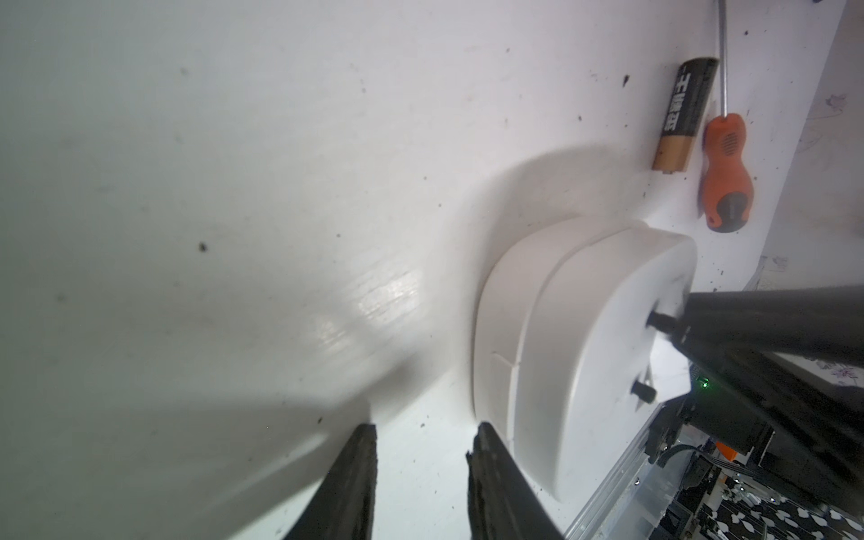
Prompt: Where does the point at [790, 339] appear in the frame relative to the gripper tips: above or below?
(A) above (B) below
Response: (A)

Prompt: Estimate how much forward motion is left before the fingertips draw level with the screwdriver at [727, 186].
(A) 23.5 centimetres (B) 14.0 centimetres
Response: (B)

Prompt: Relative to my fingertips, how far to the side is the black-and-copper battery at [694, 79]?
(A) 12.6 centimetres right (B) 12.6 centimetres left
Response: (A)

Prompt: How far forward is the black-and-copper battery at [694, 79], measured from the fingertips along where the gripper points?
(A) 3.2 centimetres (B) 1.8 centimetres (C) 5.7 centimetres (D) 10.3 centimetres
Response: (D)

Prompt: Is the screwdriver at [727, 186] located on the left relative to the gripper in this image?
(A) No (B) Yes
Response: (A)

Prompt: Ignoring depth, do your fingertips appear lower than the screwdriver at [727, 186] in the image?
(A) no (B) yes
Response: (B)

